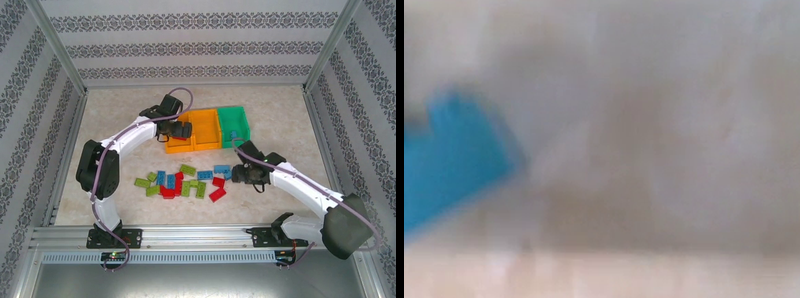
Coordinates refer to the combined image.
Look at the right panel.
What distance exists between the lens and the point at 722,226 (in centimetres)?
15.3

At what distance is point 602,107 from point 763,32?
0.047 m

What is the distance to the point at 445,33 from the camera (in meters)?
0.150

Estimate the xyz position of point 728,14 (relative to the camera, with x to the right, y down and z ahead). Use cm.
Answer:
(3.3, -3.5, 15.2)

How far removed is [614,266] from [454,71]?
0.233 ft

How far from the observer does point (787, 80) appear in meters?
0.153

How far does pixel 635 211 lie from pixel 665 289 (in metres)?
0.024

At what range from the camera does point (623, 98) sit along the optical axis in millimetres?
152

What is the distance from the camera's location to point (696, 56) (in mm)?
152

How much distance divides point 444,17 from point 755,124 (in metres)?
0.090

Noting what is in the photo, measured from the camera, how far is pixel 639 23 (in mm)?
152

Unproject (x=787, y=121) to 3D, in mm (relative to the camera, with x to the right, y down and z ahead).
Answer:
(49, -7, 153)

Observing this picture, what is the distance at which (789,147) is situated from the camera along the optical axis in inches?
6.03

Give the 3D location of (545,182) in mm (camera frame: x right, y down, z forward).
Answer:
(-16, 9, 152)

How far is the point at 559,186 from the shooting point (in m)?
0.152

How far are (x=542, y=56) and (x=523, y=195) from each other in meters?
0.039

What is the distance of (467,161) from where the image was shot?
12.0 cm

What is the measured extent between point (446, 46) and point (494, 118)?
2.4 centimetres
